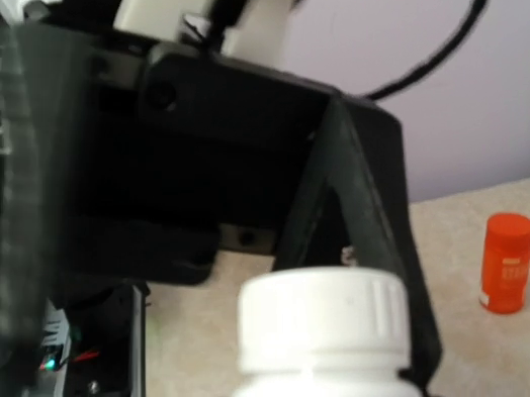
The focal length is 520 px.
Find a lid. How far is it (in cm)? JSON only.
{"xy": [511, 230], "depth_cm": 52.2}
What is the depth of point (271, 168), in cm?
14.7
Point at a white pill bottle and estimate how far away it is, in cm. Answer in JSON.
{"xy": [325, 330], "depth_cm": 7.2}
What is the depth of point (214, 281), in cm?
65.1
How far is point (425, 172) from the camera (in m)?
0.867
